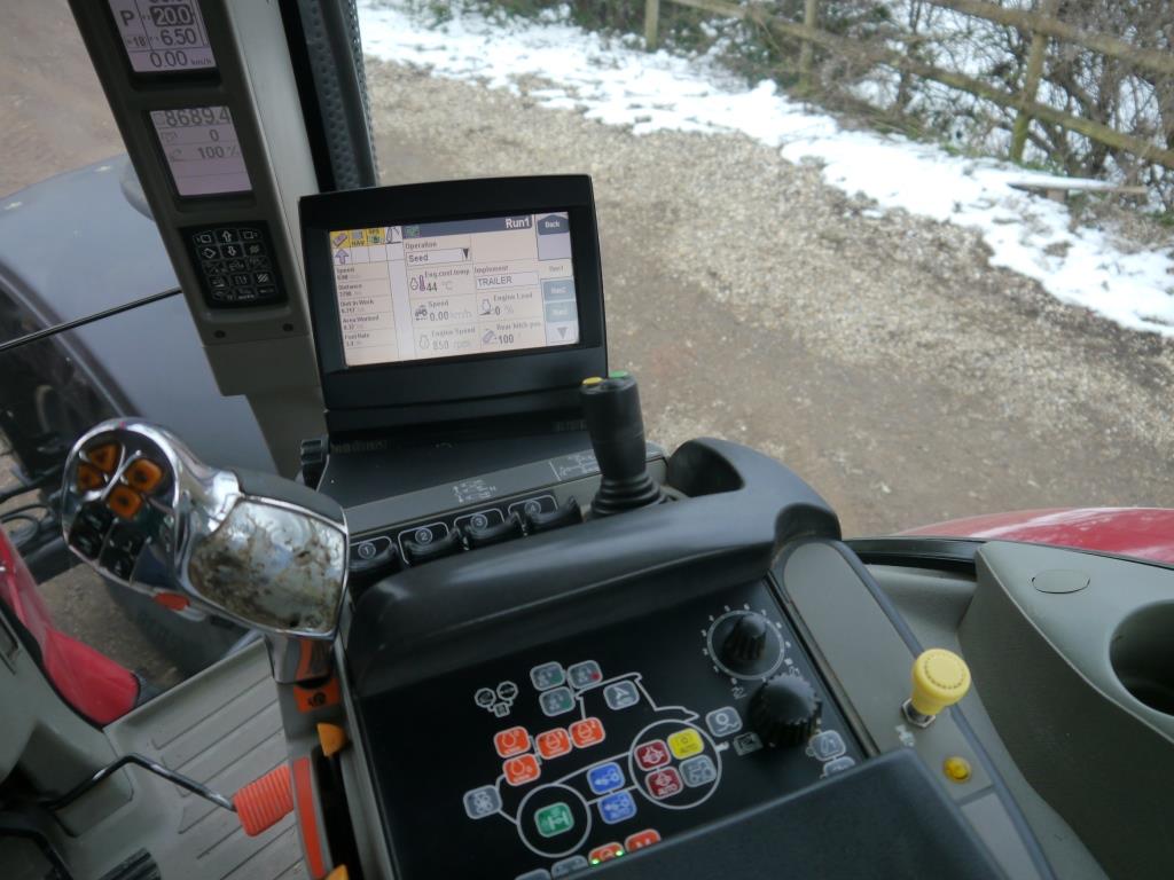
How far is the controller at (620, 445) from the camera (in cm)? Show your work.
Opposite edges: (609, 376), (627, 511)
Physical size ≈ 8.5 cm
Size in the image = √((627 − 609)² + (511 − 376)²) = 136 px
Focal length ≈ 950 px
Depth = focal length × physical size / size in the image = 950 × 8.5 / 136 = 59.4 cm
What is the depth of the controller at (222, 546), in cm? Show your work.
Opposite edges: (63, 476), (346, 591)
Physical size ≈ 15.7 cm
Size in the image = √((346 − 63)² + (591 − 476)²) = 305 px
Depth = focal length × physical size / size in the image = 950 × 15.7 / 305 = 48.9 cm
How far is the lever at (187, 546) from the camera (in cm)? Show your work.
Opposite edges: (63, 473), (347, 589)
Physical size ≈ 15.7 cm
Size in the image = √((347 − 63)² + (589 − 473)²) = 307 px
Depth = focal length × physical size / size in the image = 950 × 15.7 / 307 = 48.6 cm
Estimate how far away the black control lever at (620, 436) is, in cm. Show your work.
Opposite edges: (609, 376), (626, 512)
Physical size ≈ 8.5 cm
Size in the image = √((626 − 609)² + (512 − 376)²) = 137 px
Depth = focal length × physical size / size in the image = 950 × 8.5 / 137 = 58.9 cm
